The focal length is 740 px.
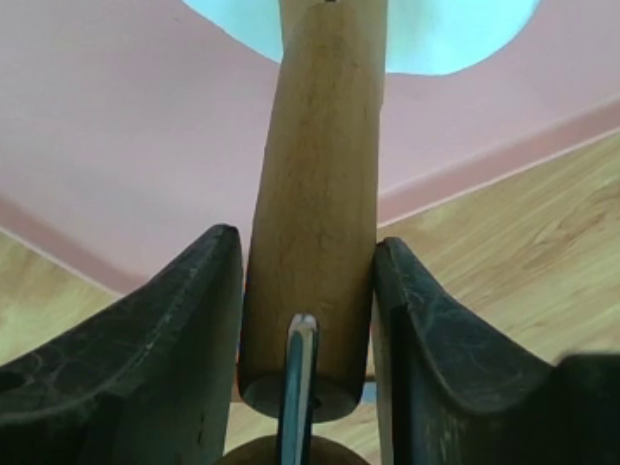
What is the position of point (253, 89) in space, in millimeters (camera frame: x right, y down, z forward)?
(-20, -50, 256)

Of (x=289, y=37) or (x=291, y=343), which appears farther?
(x=289, y=37)

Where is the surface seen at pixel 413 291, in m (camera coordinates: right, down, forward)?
(0.015, 0.008, 0.111)

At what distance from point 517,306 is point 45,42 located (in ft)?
1.004

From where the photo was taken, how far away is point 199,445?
0.398 feet

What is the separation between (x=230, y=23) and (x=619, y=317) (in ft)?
1.133

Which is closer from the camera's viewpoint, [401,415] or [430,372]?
[430,372]

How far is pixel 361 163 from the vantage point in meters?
0.143

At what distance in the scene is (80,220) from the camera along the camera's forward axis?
0.307 meters

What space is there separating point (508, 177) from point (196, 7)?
167 millimetres

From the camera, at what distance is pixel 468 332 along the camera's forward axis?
94mm

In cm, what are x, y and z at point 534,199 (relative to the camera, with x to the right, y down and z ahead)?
(10.5, -1.6, 34.2)

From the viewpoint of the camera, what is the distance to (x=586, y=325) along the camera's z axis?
0.473m

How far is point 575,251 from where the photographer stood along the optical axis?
0.389 m

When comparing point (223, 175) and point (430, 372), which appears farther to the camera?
point (223, 175)

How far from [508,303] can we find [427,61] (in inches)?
8.95

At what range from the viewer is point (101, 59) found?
236 millimetres

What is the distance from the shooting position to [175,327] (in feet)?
0.333

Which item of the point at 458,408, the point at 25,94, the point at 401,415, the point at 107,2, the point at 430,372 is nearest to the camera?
the point at 458,408

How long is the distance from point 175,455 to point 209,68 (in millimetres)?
165

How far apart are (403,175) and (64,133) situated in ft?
0.434

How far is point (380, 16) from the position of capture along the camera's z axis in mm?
167

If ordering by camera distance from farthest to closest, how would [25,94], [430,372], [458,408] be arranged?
[25,94] → [430,372] → [458,408]
